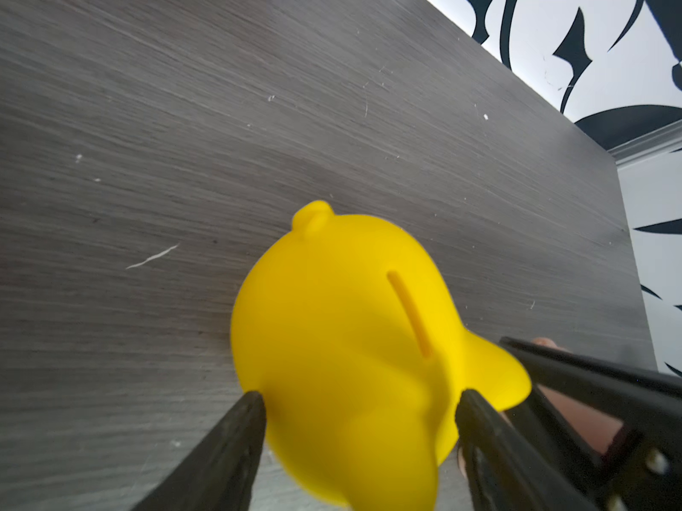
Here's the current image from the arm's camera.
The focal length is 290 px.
Question: Estimate the distance from the camera to point (x=232, y=135).
A: 18 cm
B: 9 cm
C: 5 cm
D: 37 cm
Answer: A

Question: Estimate the distance from the camera to point (x=307, y=31).
A: 100 cm
B: 48 cm
C: 210 cm
D: 23 cm
Answer: D

Question: Estimate the distance from the camera to point (x=236, y=244).
A: 17 cm
B: 10 cm
C: 6 cm
Answer: A

